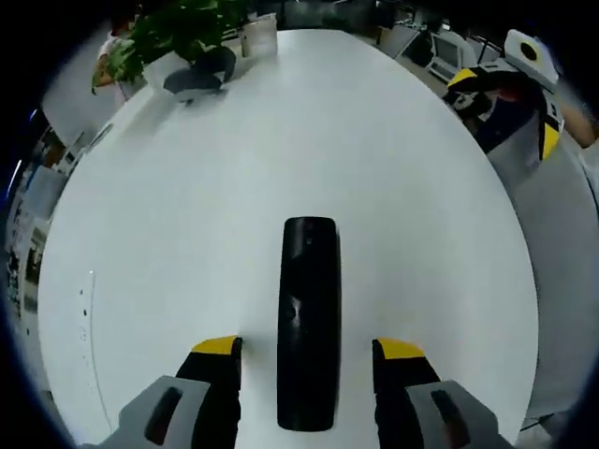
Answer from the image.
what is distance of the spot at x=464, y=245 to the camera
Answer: 15.2 cm
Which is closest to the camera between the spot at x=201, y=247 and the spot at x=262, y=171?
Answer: the spot at x=201, y=247
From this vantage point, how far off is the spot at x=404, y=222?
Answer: 16.2 cm
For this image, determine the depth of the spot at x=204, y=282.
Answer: 14.4 cm
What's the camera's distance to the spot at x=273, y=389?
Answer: 11.3 cm
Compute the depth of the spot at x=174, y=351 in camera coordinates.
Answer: 12.1 cm
